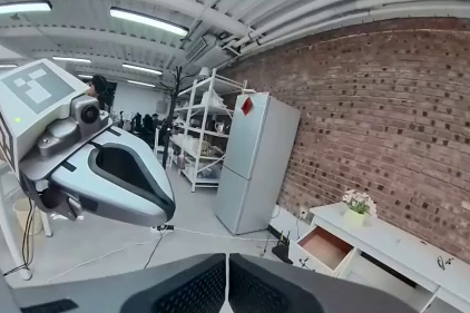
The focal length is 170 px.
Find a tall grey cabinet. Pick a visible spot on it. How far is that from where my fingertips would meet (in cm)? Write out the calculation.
Where the fingertips would meet: at (219, 250), depth ≈ 10.7 cm
Tall grey cabinet: at (257, 163), depth ≈ 166.7 cm
Forward = object depth - fingertip depth = 166.7 - 10.7 = 156.0 cm
Right of the fingertips ≈ 28.9 cm
Down from the fingertips ≈ -13.9 cm
Total distance = √(forward² + right² + down²) = √(156.0² + 28.9² + (-13.9)²) = 159.3 cm
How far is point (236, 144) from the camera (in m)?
1.843
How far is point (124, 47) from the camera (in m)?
3.578
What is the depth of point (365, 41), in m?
1.135
